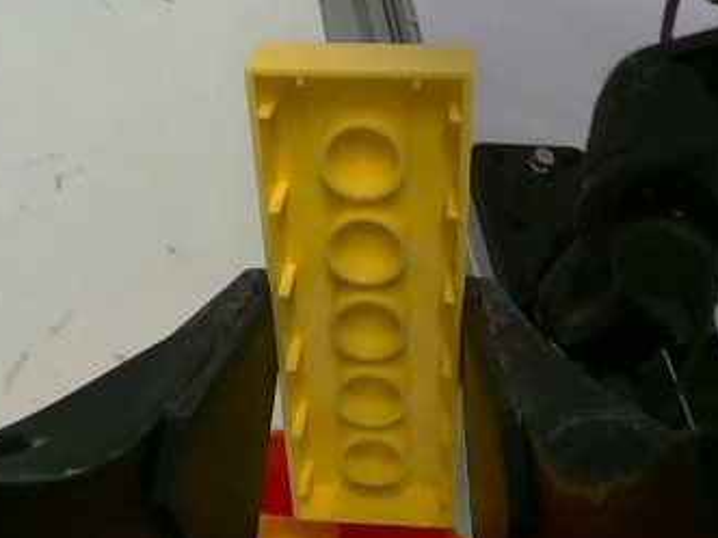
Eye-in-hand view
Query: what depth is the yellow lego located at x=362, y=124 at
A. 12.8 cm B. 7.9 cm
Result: A
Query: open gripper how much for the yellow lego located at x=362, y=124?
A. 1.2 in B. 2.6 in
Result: A
